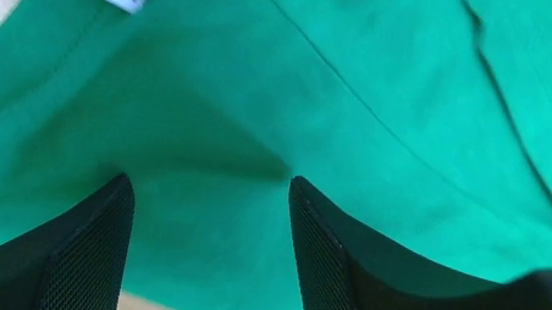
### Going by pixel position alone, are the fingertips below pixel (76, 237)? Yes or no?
no

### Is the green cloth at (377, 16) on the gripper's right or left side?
right

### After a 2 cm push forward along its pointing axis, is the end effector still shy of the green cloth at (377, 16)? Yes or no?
yes

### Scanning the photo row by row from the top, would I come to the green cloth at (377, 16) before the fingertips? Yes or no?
yes

